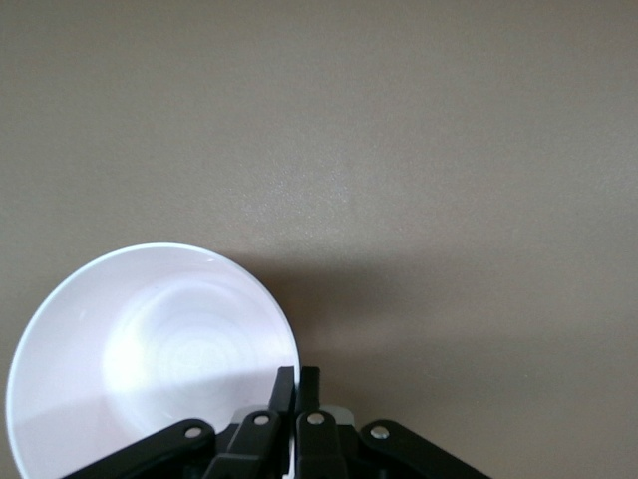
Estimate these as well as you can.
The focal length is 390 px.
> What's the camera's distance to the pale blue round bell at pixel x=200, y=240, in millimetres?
No pale blue round bell in this image
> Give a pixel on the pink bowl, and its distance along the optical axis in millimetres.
x=150, y=350, 188 mm
